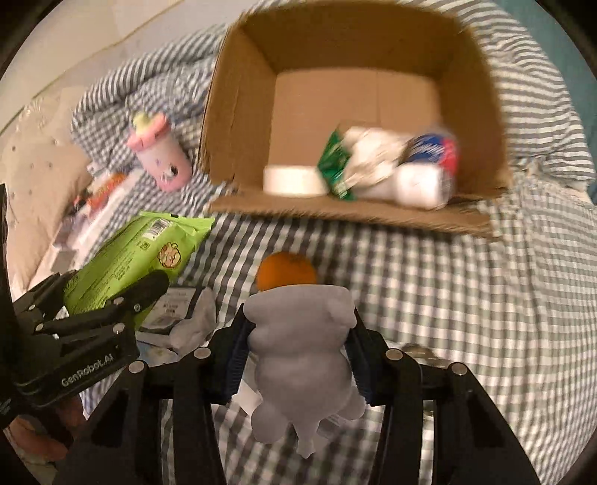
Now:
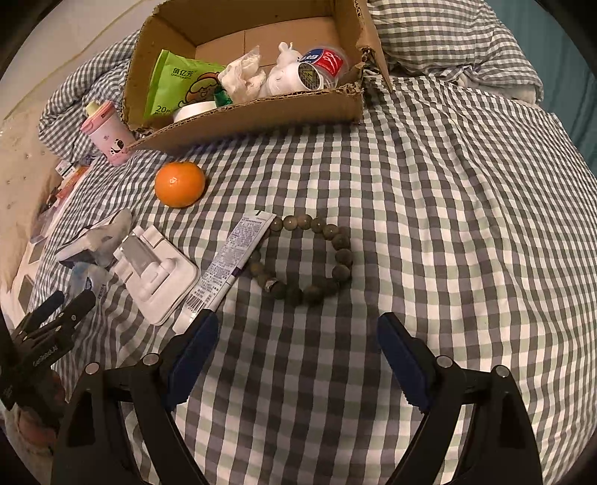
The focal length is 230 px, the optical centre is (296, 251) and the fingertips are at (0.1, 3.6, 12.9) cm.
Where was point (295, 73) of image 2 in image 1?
[434, 185]
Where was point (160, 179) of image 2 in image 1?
[268, 273]
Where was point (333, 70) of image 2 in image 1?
[454, 171]
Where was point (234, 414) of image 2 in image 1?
out of view
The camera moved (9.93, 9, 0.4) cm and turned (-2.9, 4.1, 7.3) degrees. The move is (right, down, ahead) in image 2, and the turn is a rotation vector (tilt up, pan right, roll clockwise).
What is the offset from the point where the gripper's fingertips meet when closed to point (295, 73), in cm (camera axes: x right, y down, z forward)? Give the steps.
In image 1: (434, 185)
Lens distortion: too large to triangulate
Depth by eye ~ 16.6 cm
Right of the camera ~ -0.1 cm
Down from the camera ~ -16.4 cm
Offset = (right, down, depth) - fingertips = (-0.1, -16.4, 16.6) - (0.1, 3.6, 12.9) = (-0.2, -20.0, 3.7) cm
Would closing now pinch that exact spot? no
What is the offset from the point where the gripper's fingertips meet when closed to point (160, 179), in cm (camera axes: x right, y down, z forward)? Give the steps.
In image 1: (268, 273)
Lens distortion: too large to triangulate
Depth by eye ~ 19.4 cm
Right of the camera ~ -13.7 cm
Down from the camera ~ -7.2 cm
Offset = (right, down, depth) - fingertips = (-13.7, -7.2, 19.4) - (0.1, 3.6, 12.9) = (-13.8, -10.8, 6.5) cm
Would closing now pinch that exact spot? no
